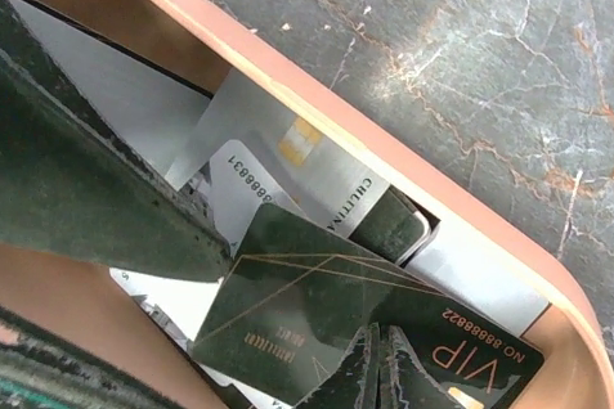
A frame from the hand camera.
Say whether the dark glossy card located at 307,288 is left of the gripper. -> Yep
